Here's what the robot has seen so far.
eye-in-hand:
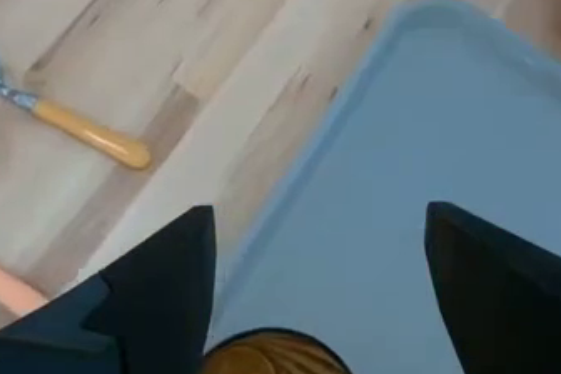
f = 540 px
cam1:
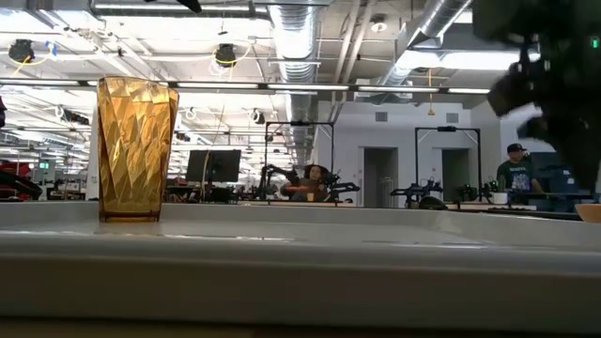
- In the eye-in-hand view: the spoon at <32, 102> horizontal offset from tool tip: left 0.197 metres
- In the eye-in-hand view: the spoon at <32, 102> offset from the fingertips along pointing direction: 0.306 metres
